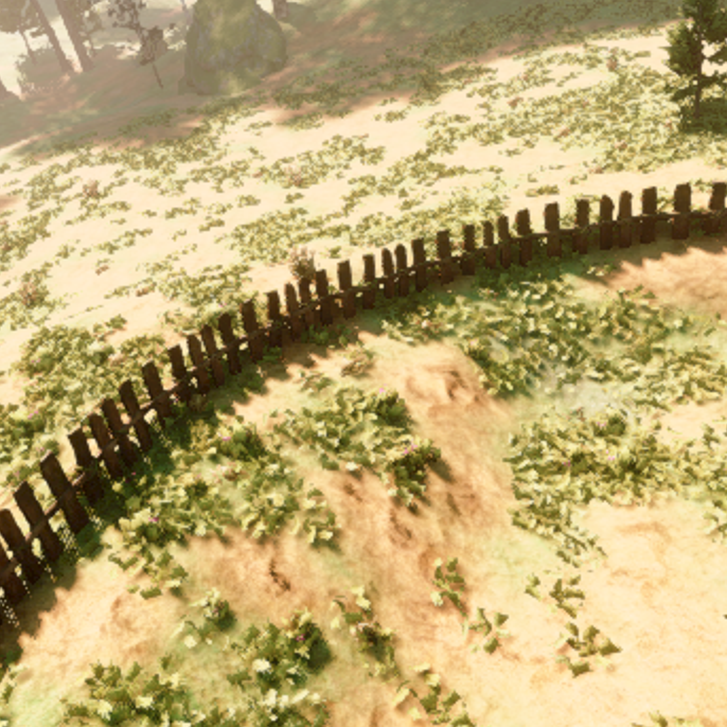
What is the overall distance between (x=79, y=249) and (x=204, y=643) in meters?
17.2

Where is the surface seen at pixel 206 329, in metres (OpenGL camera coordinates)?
(-2.91, 0.63, -12.05)

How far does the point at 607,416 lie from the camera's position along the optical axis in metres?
13.6

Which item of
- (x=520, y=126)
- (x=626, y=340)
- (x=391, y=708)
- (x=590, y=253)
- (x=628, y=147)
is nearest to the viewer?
(x=391, y=708)

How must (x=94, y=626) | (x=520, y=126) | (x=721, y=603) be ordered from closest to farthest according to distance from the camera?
(x=94, y=626), (x=721, y=603), (x=520, y=126)

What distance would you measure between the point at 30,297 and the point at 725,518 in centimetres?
1770

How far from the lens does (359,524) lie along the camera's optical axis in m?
10.9

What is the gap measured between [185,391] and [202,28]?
35.0 metres

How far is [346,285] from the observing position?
14.4 meters

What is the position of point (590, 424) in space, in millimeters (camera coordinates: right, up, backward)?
(4044, -1102, -13435)

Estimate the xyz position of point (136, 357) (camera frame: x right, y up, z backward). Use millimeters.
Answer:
(-4714, 139, -13417)

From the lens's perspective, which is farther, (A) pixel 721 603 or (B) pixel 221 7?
(B) pixel 221 7

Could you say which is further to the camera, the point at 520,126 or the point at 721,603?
the point at 520,126

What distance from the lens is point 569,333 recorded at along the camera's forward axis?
1489 cm

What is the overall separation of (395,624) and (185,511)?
11.2ft

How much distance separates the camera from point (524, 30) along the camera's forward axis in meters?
33.5

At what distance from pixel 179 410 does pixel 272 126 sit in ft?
72.6

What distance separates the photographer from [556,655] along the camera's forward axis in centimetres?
985

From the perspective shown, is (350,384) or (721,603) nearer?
(721,603)

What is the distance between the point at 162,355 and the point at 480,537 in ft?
22.3

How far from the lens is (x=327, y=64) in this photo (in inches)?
1465

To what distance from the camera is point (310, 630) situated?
950cm

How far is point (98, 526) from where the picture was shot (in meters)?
9.66
